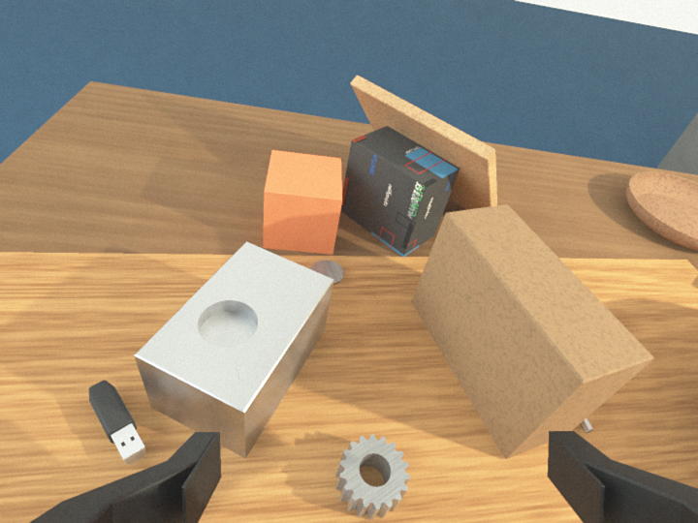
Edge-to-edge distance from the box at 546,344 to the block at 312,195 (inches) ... 2.2
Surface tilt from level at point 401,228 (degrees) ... 90
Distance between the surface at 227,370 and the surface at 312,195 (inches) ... 4.5
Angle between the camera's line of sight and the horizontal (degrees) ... 44
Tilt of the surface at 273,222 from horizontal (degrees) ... 90
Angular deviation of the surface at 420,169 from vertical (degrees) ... 90
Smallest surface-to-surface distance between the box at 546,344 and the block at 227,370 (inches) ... 2.2
